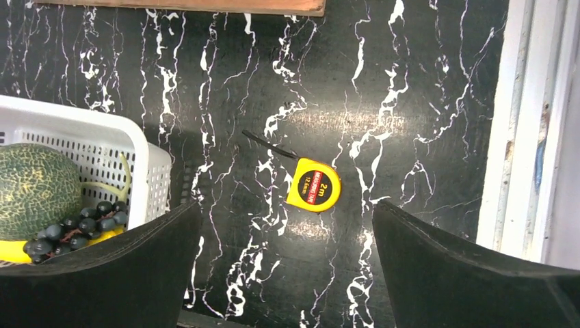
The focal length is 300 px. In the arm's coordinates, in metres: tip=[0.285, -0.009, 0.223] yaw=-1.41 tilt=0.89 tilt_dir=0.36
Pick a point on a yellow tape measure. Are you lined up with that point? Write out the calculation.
Yellow tape measure: at (314, 188)
Going straight down, the gripper lands at: (327, 181)
Error right in the picture ≈ -0.013 m
Error up in the picture ≈ -0.007 m
Picture right, in the arm's axes = (cos(yaw), sin(yaw)) = (cos(-1.41), sin(-1.41)) = (0.160, -0.987)
Picture up, in the arm's axes = (-sin(yaw), cos(yaw)) = (0.987, 0.160)
Move = error right × picture right + error up × picture up = -0.013 × (0.160, -0.987) + (-0.007) × (0.987, 0.160) = (-0.009, 0.012) m
Target = tip + move = (0.285, -0.009) + (-0.009, 0.012) = (0.276, 0.003) m
Distance to move = √((-0.009)² + 0.012²) = 0.015 m
Lined up (within 0.02 m)? 0.015 < 0.02, so yes
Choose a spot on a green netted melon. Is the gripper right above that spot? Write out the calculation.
Green netted melon: at (41, 197)
Going straight down, the gripper lands at: (327, 181)
Error right in the picture ≈ -0.318 m
Error up in the picture ≈ -0.015 m
Picture right, in the arm's axes = (cos(yaw), sin(yaw)) = (cos(-1.41), sin(-1.41)) = (0.160, -0.987)
Picture up, in the arm's axes = (-sin(yaw), cos(yaw)) = (0.987, 0.160)
Move = error right × picture right + error up × picture up = -0.318 × (0.160, -0.987) + (-0.015) × (0.987, 0.160) = (-0.066, 0.311) m
Target = tip + move = (0.285, -0.009) + (-0.066, 0.311) = (0.219, 0.302) m
Distance to move = √((-0.066)² + 0.311²) = 0.318 m
Lined up (within 0.02 m)? 0.318 ≥ 0.02, so no
